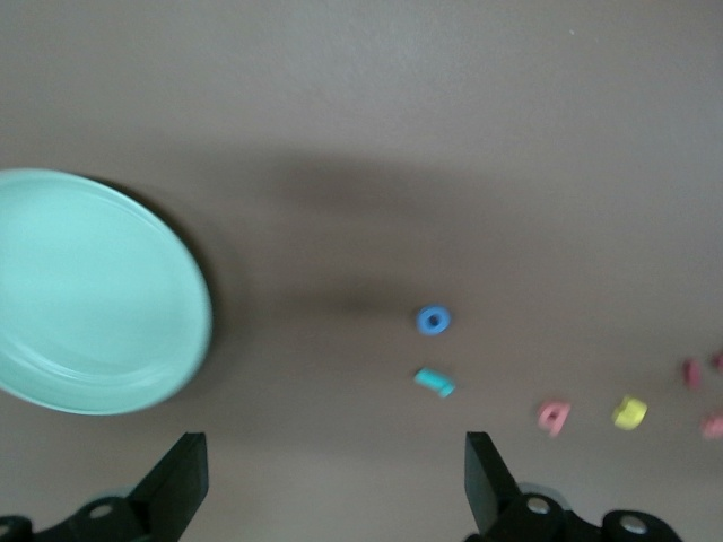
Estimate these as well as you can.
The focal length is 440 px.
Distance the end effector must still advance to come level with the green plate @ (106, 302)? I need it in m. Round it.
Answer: Roughly 0.18 meters.
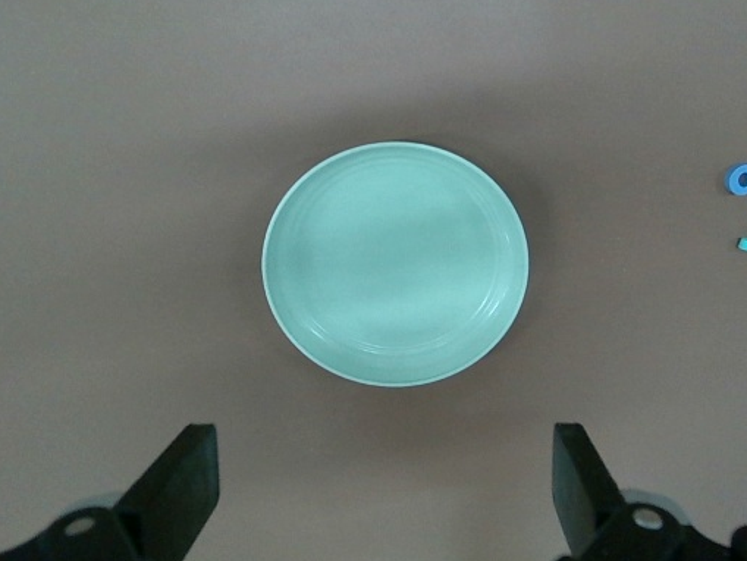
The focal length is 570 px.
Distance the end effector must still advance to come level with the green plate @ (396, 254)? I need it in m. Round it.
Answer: Roughly 0.28 meters.
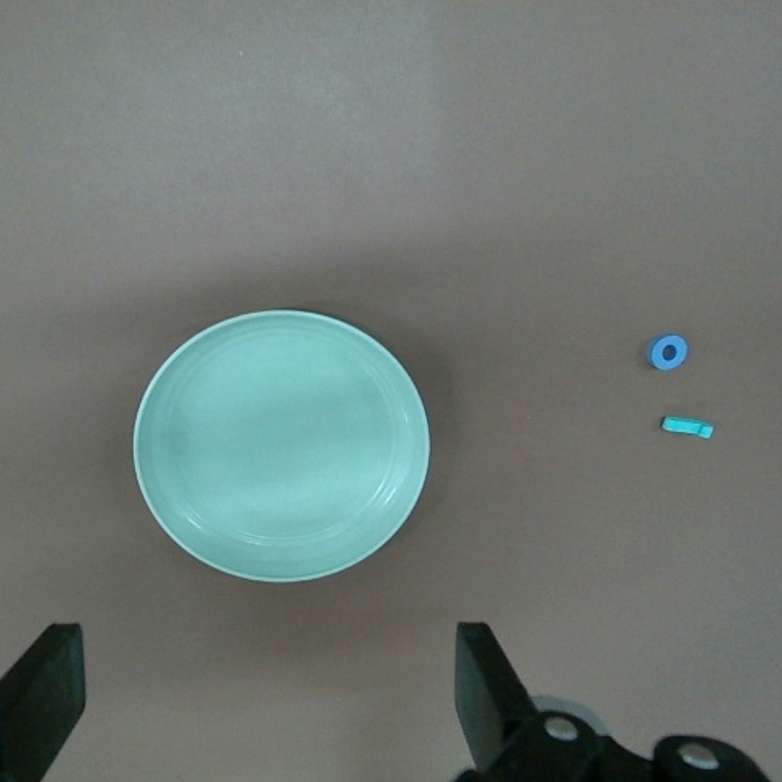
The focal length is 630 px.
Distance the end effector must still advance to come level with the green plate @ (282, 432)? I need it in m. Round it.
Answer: Roughly 0.28 meters.
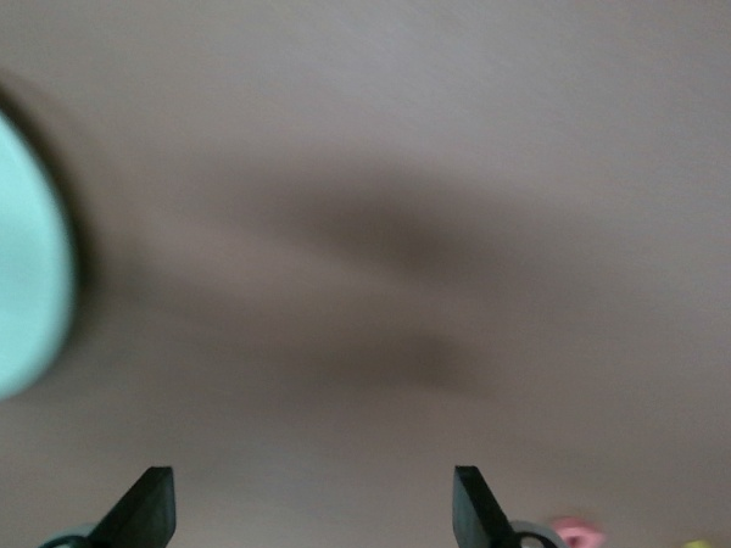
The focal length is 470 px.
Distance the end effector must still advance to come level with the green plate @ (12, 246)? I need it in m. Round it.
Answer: Roughly 0.09 meters.
